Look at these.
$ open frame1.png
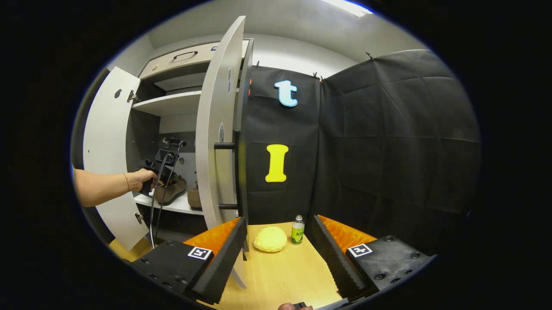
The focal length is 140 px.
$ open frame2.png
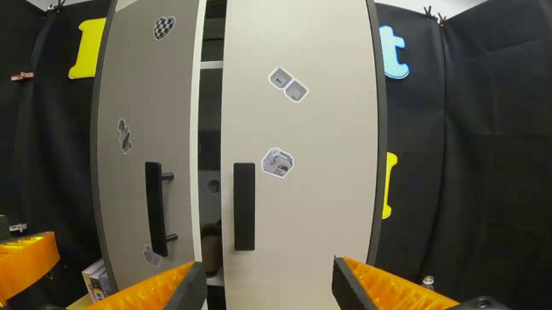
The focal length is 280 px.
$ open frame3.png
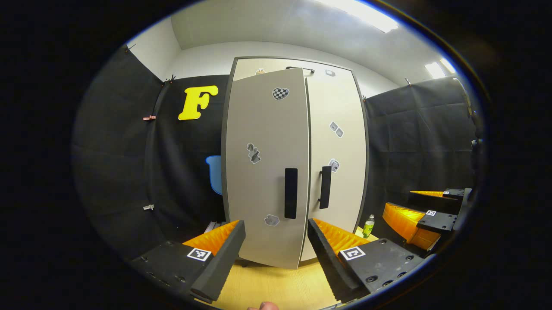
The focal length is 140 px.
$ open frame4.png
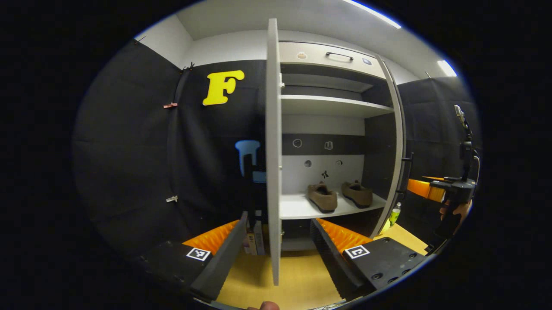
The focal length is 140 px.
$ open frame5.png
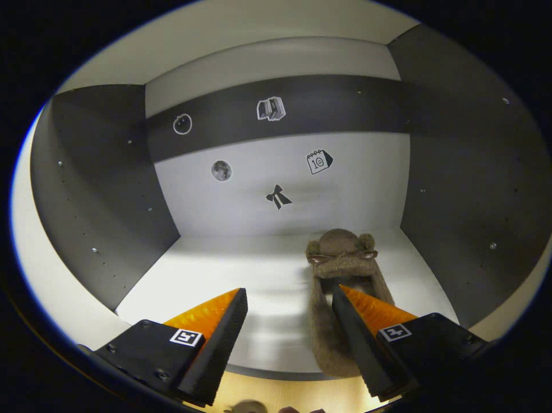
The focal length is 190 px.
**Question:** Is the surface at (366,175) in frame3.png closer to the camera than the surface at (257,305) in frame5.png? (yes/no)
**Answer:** No.

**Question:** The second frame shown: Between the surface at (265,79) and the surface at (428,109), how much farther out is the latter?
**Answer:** 78.2 centimetres.

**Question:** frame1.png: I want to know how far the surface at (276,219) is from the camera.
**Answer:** 119.2 centimetres.

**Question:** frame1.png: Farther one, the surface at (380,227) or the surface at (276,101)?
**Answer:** The surface at (276,101).

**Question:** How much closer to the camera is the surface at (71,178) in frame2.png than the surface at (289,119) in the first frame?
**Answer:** 29.5 centimetres.

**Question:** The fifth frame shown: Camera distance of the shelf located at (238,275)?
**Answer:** 26.7 centimetres.

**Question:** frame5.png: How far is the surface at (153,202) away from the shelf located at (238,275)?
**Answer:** 25.5 centimetres.

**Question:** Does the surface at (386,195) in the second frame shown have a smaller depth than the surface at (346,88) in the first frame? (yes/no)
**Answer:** No.

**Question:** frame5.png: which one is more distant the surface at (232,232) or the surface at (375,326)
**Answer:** The surface at (232,232).

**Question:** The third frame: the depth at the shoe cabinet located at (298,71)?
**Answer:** 31.2 centimetres.

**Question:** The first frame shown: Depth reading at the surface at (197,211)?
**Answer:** 38.5 centimetres.

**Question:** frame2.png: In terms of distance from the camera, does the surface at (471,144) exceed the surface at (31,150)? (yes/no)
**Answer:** Yes.

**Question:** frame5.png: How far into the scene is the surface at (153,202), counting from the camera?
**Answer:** 33.5 centimetres.

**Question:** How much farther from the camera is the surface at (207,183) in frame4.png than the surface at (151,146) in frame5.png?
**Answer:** 53.7 centimetres.

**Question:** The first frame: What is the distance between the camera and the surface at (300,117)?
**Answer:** 117.2 centimetres.

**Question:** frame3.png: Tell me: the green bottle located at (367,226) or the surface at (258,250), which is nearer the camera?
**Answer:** The surface at (258,250).

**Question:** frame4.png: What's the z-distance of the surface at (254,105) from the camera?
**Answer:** 86.6 centimetres.

